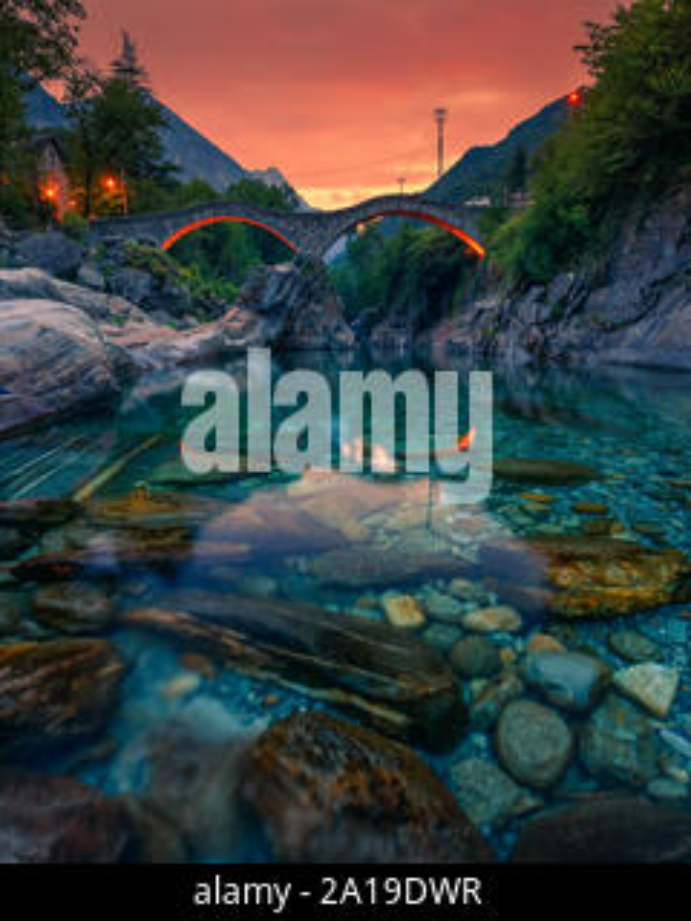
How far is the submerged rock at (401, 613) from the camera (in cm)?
270.5
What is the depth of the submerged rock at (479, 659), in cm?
231.4
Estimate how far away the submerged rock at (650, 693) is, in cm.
210.9
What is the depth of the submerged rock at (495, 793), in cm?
166.1
